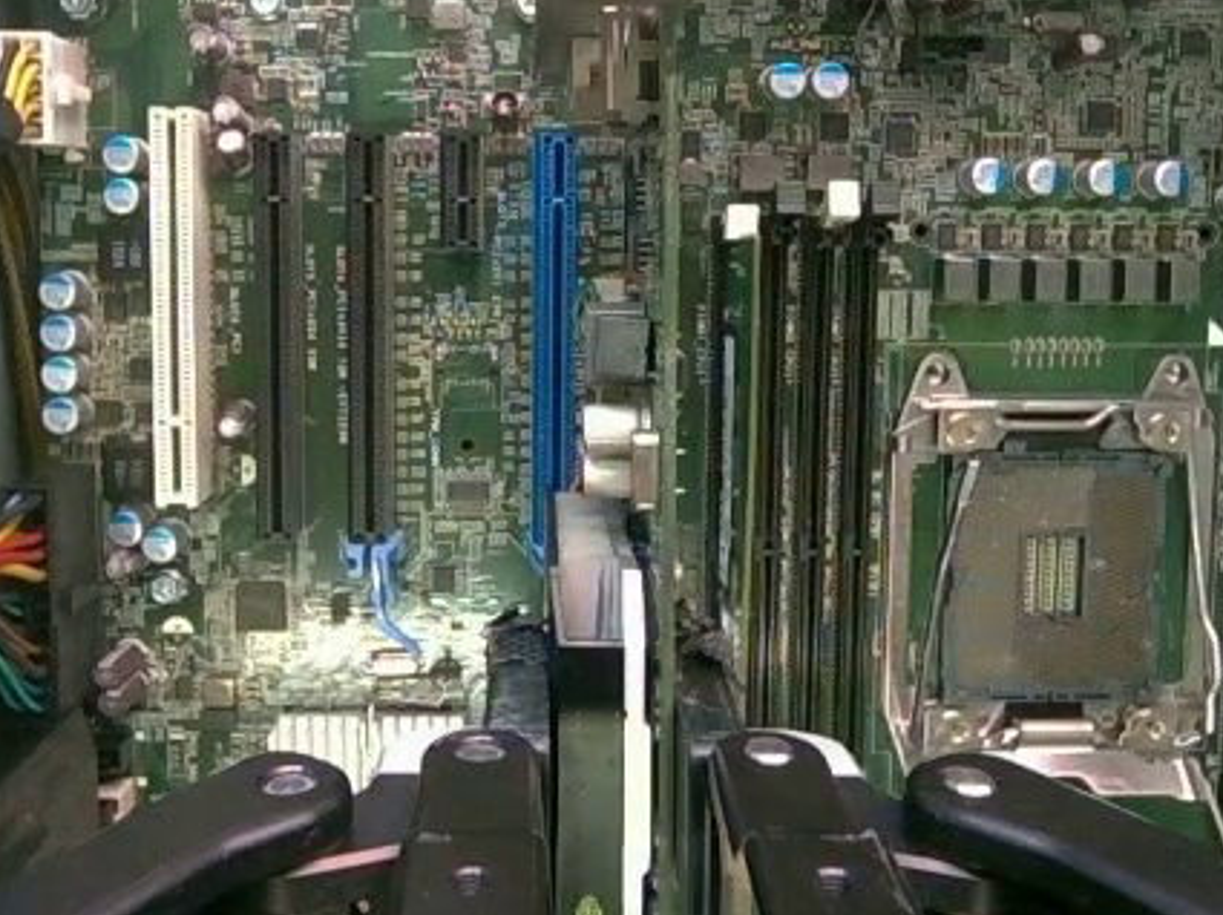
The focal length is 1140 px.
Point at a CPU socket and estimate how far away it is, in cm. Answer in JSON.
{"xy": [1051, 640], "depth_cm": 26.2}
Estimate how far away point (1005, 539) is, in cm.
26.0
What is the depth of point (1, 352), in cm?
24.9
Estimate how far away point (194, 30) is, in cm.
24.6
